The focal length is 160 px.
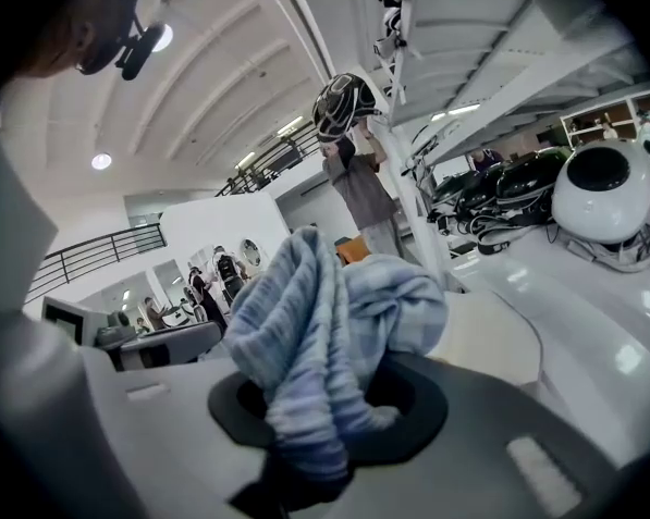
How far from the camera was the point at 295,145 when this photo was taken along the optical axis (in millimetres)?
3691

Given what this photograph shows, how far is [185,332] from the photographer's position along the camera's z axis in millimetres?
117

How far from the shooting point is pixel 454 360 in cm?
56.0

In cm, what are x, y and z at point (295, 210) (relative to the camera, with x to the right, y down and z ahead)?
(-89.2, -148.6, 483.5)

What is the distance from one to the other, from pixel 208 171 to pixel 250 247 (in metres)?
5.241

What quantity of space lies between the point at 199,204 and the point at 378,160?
3.591 m

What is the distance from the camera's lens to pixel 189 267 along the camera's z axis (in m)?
3.421

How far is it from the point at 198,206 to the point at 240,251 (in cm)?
144.5

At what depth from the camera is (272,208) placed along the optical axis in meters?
2.649

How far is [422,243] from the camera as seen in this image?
132.5 centimetres

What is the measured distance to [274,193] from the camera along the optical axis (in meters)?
3.986

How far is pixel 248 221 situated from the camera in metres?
2.806

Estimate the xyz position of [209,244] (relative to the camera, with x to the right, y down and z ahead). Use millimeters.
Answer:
(-2481, -334, 3130)

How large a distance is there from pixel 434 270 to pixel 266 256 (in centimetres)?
262.6

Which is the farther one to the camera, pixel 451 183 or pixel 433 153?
pixel 451 183

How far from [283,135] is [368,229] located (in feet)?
21.248

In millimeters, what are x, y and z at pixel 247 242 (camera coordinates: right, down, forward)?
(-1461, -332, 2943)

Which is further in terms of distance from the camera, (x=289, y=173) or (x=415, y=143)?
(x=289, y=173)

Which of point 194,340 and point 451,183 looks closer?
point 194,340

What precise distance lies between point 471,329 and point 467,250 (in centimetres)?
105.7

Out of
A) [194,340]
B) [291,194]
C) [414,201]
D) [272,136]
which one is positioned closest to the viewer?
[194,340]

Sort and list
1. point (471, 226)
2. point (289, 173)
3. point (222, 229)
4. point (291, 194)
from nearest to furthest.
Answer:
1. point (471, 226)
2. point (222, 229)
3. point (289, 173)
4. point (291, 194)

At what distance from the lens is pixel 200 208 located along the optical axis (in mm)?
2953
